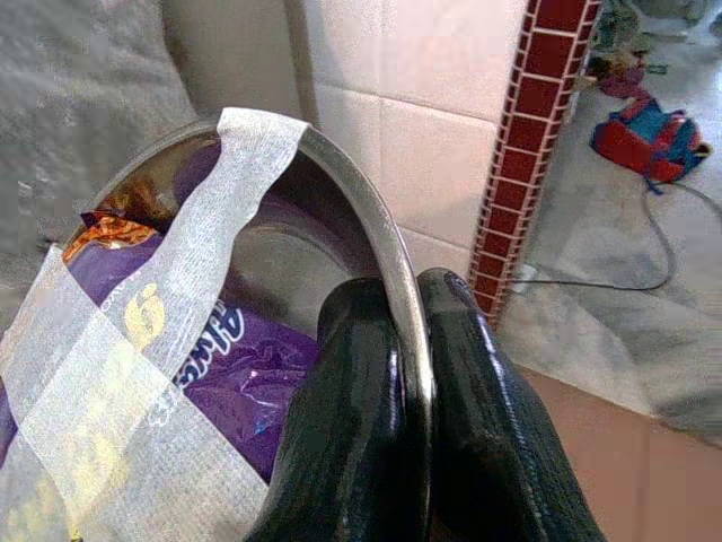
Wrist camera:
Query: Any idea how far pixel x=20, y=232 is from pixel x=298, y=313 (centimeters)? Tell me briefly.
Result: Best guess: 20.2 cm.
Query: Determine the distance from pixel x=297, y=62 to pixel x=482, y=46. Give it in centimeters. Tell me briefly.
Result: About 24.4 cm.
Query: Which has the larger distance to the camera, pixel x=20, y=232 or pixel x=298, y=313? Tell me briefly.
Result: Pixel x=20, y=232, by depth.
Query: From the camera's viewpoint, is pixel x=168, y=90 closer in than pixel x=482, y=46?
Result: yes
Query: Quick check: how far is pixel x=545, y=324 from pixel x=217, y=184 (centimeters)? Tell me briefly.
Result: 91.7 cm or so.
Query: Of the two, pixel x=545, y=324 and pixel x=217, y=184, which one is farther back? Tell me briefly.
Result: I'd go with pixel x=545, y=324.
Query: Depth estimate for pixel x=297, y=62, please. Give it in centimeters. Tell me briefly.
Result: About 62.6 cm.
